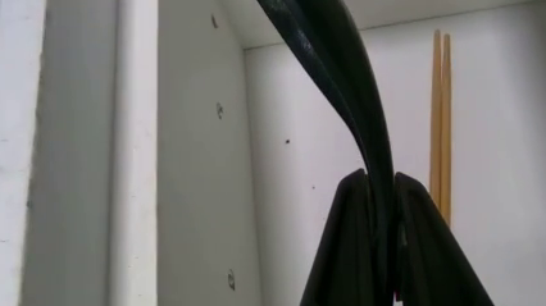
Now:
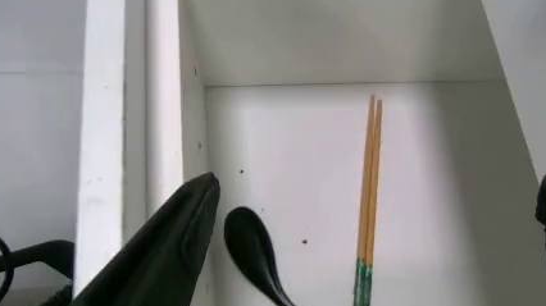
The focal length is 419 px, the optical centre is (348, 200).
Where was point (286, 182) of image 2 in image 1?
[340, 149]
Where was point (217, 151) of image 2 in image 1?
[259, 121]
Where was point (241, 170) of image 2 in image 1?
[287, 140]
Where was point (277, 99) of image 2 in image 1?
hidden
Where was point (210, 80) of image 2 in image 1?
[248, 38]
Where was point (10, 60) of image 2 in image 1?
hidden
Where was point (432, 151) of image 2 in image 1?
[531, 91]
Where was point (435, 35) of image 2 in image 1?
out of view
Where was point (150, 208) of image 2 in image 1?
[106, 181]
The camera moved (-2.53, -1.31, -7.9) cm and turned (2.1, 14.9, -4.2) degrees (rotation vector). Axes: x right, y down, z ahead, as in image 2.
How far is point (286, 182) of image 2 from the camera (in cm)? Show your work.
Match in image 1: (340, 149)
Lens distortion: small
Corrected for the turn = (340, 149) rotated by (-2.1, -14.9, 4.2) degrees = (232, 158)
Disparity in x = 232 − 286 = -54 px
Pixels from centre = 232 − 348 = -116 px
Depth = (focal length × move right − pixels from centre × move ahead) / disparity = (419 × (-2.53) − (-116) × (-7.9)) / (-54) = (-1060.07 − 916.4) / (-54) = -1976.47 / (-54) = 36.6 cm
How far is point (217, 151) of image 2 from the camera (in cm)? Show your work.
Match in image 1: (259, 121)
Lens distortion: small
Corrected for the turn = (259, 121) rotated by (-2.1, -14.9, 4.2) degrees = (143, 119)
Disparity in x = 143 − 217 = -74 px
Pixels from centre = 143 − 348 = -205 px
Depth = (focal length × move right − pixels from centre × move ahead) / disparity = (419 × (-2.53) − (-205) × (-7.9)) / (-74) = (-1060.07 − 1619.5) / (-74) = -2679.57 / (-74) = 36.2 cm
